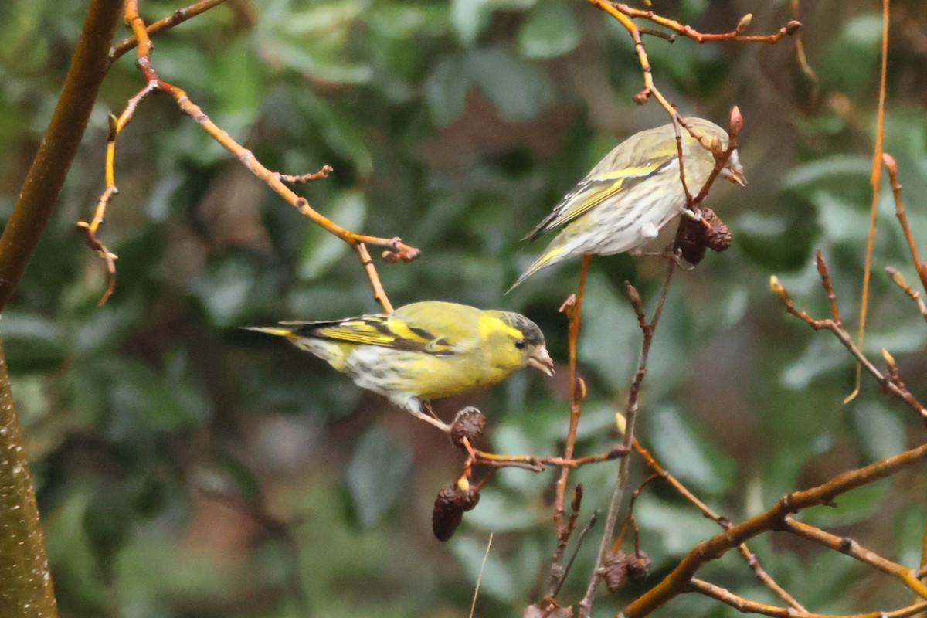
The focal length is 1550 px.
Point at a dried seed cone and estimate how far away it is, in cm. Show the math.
Pixel: (451, 510)
Endpoints: (435, 538), (471, 487)
Span in the image = sqrt((471 - 435)^2 + (538 - 487)^2) = 62 px
Physical span: about 2.2 cm
Depth = focal length * physical span / span in the image = 1550 * 2.2 / 62 = 55.0 cm
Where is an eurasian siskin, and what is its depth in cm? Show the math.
Pixel: (423, 351)
Endpoints: (249, 329), (546, 351)
Span in the image = sqrt((546 - 249)^2 + (351 - 329)^2) = 298 px
Physical span: about 12.7 cm
Depth = focal length * physical span / span in the image = 1550 * 12.7 / 298 = 66.1 cm
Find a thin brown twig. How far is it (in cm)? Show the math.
Pixel: (570, 443)
Endpoints: (553, 593), (587, 254)
Span in the image = sqrt((587 - 553)^2 + (593 - 254)^2) = 341 px
Physical span: about 12.6 cm
Depth = focal length * physical span / span in the image = 1550 * 12.6 / 341 = 57.3 cm
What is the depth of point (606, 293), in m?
0.83
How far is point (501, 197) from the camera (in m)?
0.91
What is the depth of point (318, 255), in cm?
84.5
